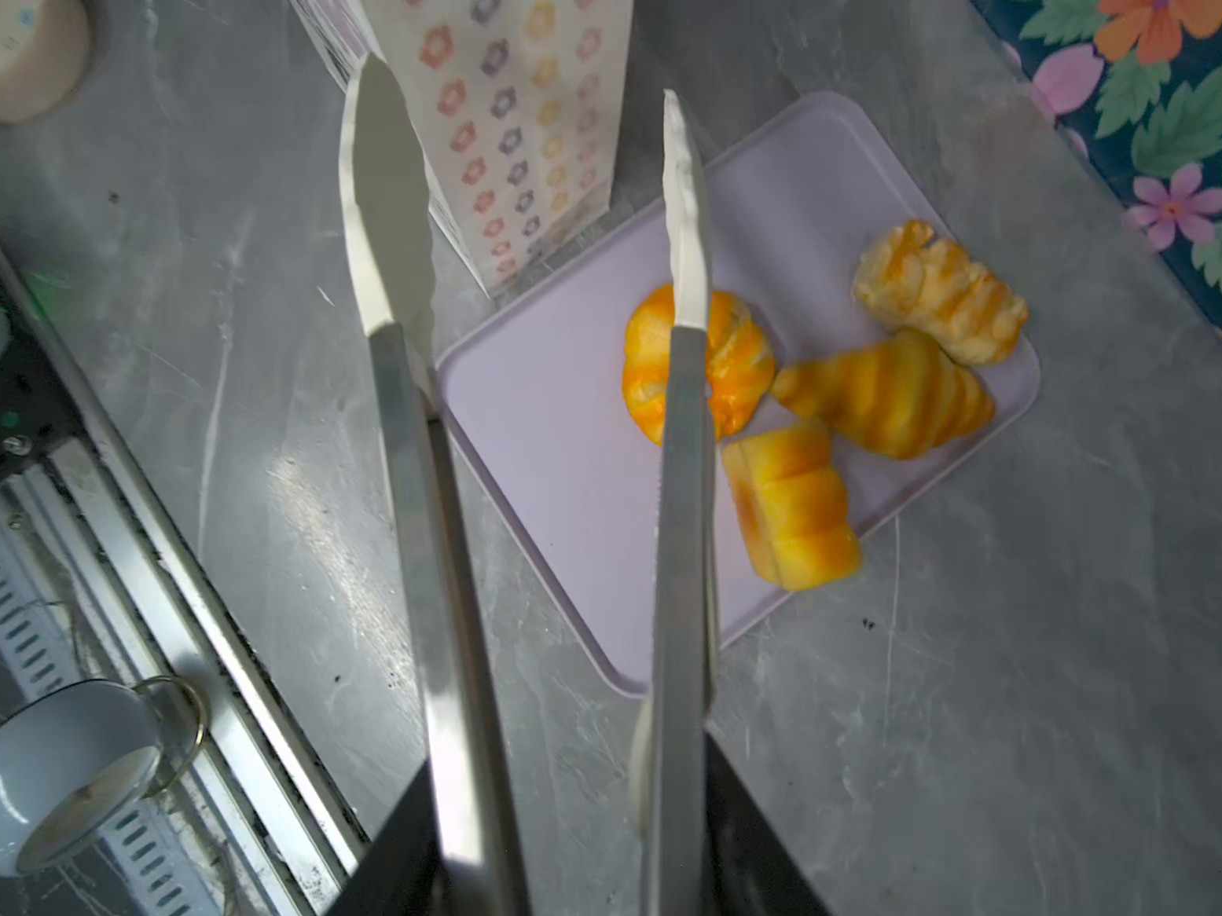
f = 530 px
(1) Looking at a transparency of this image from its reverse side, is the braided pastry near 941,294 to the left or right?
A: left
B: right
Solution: A
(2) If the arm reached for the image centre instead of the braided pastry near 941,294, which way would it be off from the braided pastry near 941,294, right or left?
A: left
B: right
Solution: A
